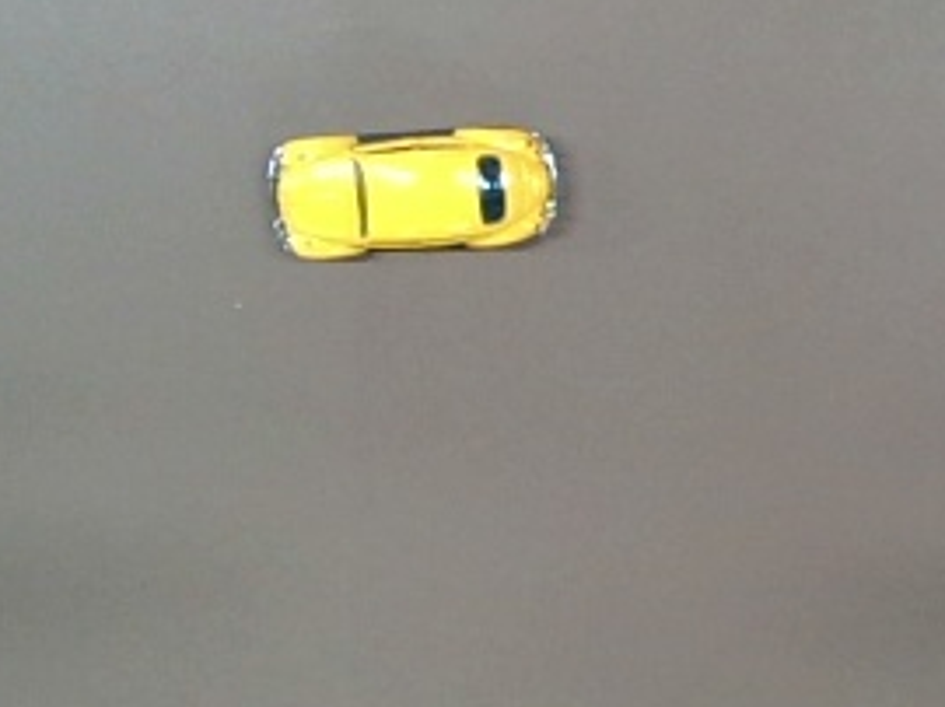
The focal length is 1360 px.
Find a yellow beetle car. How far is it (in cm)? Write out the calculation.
Pixel: (467, 187)
Edges: (275, 199), (558, 184)
Span in the image = √((558 - 275)² + (199 - 184)²) = 283 px
True span ≈ 10.9 cm
Depth = focal length · true span / span in the image = 1360 · 10.9 / 283 = 52.4 cm
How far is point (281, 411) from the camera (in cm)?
56.0
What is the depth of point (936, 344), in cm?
54.9
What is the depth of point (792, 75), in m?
0.533
